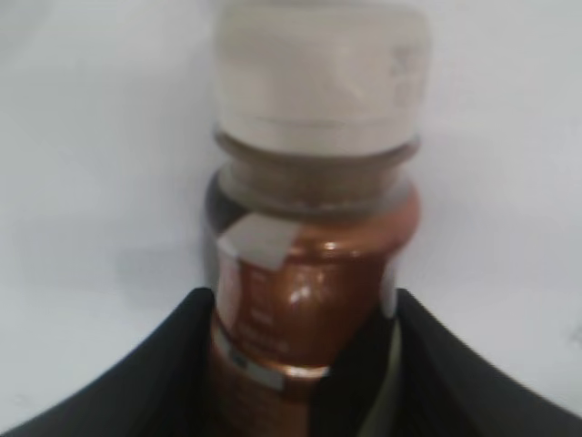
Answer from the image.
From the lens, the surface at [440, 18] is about 4 in away.
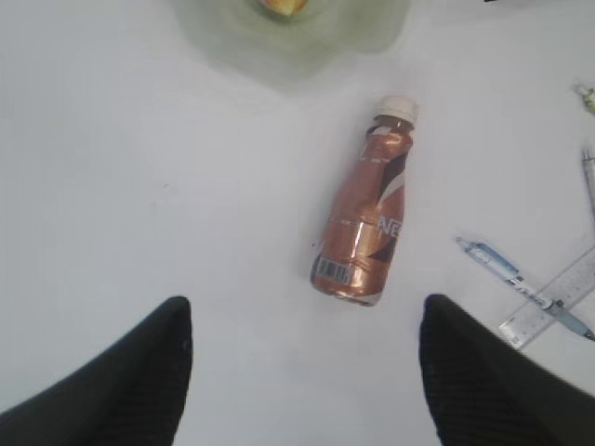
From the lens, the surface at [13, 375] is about 15 in away.
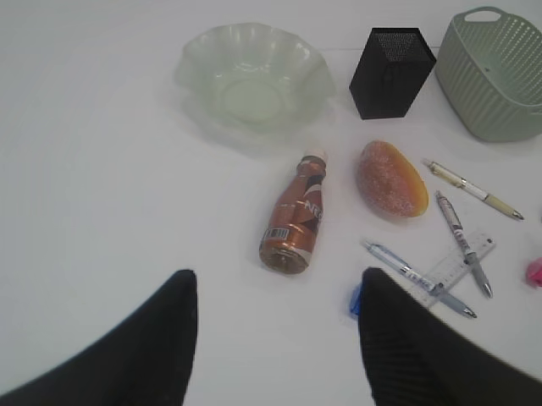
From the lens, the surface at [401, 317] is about 4 in away.
